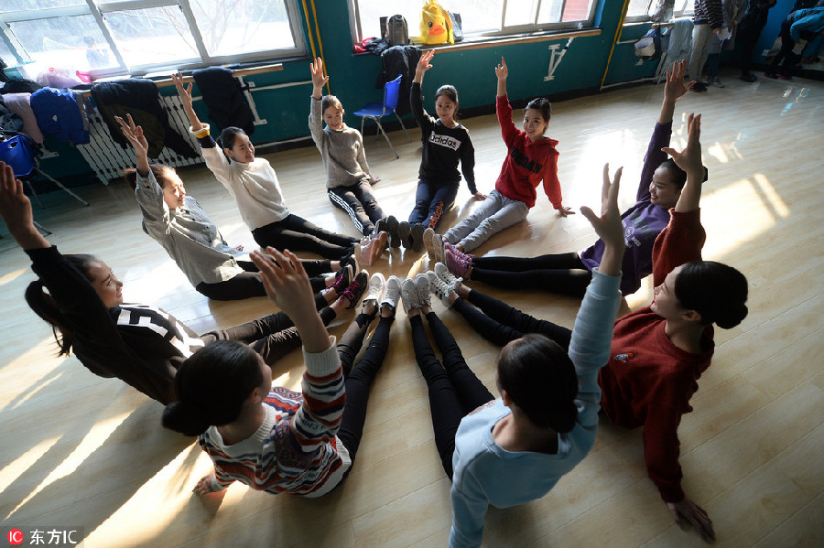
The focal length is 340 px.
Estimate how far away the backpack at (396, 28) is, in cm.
372.1
